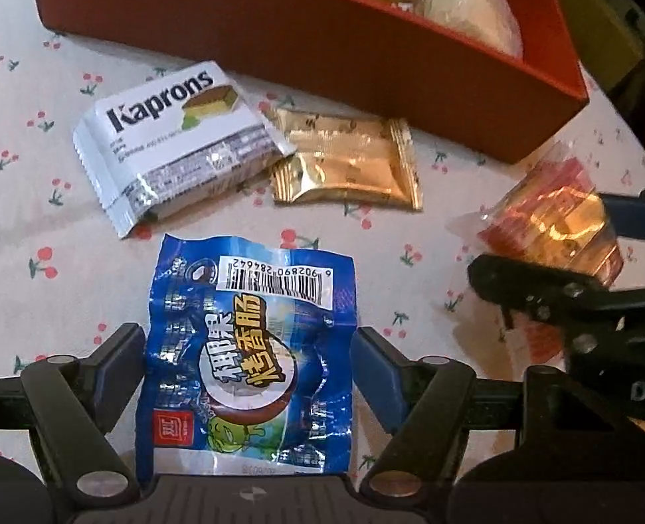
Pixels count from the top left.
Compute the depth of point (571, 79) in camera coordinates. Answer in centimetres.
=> Around 23.0 centimetres.
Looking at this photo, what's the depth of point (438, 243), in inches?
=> Depth: 9.5 inches.
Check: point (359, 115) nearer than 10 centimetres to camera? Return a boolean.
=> False
